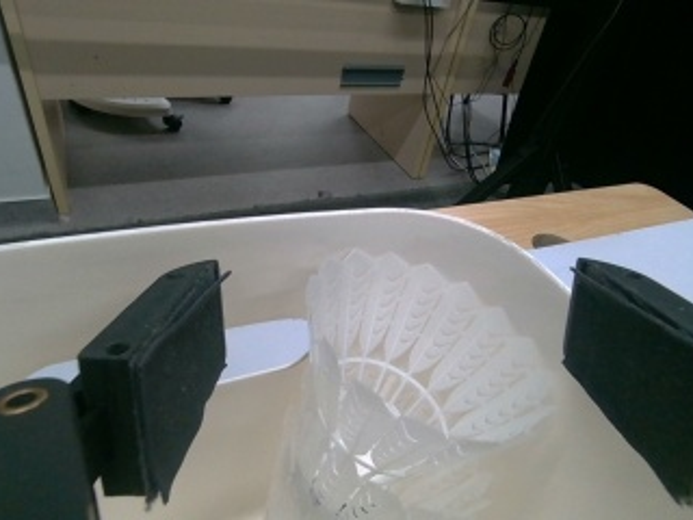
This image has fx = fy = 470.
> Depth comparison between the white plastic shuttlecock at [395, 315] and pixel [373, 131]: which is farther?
Pixel [373, 131], I'd say.
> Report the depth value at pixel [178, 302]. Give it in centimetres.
I'd estimate 7.9 centimetres.
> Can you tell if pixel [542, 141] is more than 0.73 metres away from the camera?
Yes.
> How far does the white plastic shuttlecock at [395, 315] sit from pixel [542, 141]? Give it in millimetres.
Estimated: 1420 millimetres.
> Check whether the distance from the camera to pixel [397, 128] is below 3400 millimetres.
Yes.
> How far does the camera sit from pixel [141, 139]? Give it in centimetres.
Roughly 162.3 centimetres.
